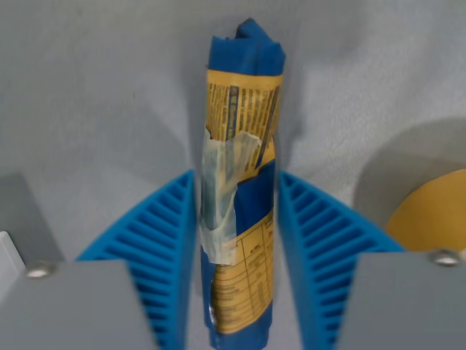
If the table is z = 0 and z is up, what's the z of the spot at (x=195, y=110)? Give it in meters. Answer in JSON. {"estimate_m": 0.000}
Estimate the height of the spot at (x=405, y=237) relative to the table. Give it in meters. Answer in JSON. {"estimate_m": 0.018}
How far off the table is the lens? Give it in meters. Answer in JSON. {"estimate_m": 0.194}
